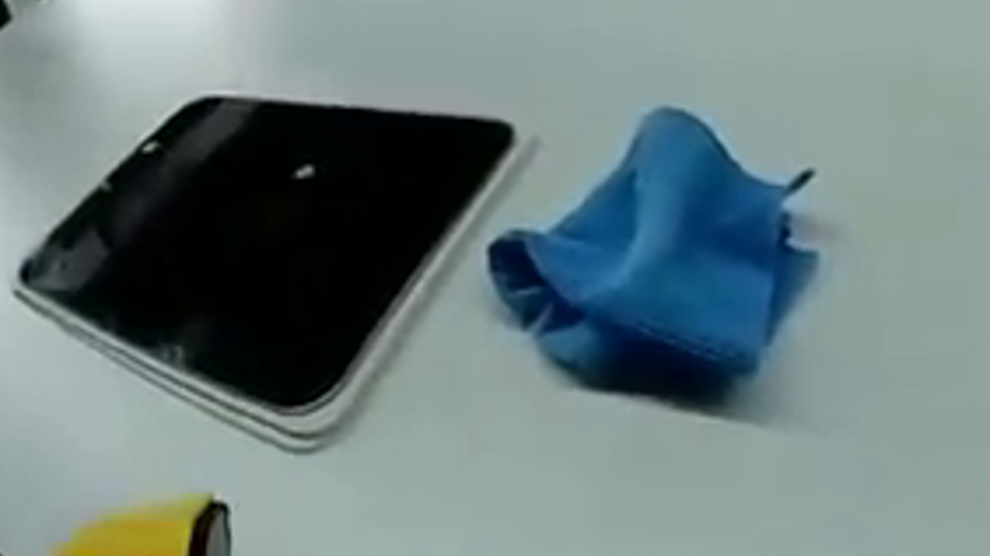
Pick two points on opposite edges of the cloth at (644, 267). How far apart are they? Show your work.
True size ~ 8.9 cm
Opposite edges: (585, 382), (713, 134)
Size in the image = sqrt((713 - 585)**2 + (382 - 134)**2) = 279 px
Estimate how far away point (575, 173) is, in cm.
29.0
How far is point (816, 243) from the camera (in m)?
0.244
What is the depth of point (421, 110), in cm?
34.5
